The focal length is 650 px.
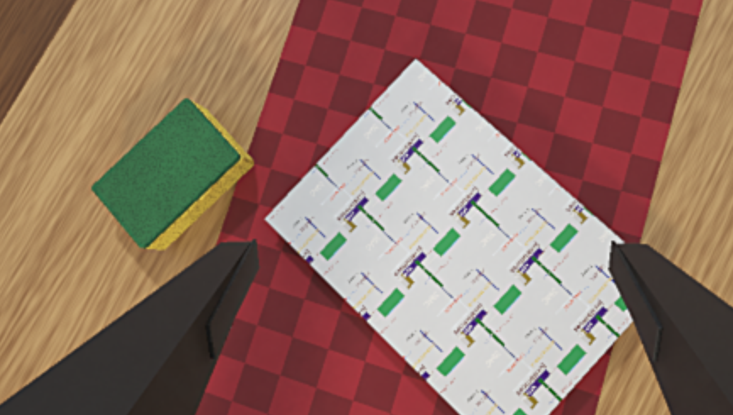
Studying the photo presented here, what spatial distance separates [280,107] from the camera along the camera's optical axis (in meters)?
0.478

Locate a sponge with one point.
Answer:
(171, 175)

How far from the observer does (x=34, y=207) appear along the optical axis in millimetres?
508

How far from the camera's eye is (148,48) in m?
0.504

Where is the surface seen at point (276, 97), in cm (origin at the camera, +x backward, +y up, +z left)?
(-47.9, 8.2, 6.4)

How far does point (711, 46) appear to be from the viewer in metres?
0.422

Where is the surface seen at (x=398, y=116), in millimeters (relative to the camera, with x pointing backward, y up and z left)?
(-443, 64, -23)

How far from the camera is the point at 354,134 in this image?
447 millimetres

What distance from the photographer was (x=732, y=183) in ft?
1.352

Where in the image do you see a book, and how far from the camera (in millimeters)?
(459,256), 426 millimeters

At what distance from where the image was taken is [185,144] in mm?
455

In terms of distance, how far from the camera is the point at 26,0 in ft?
4.524
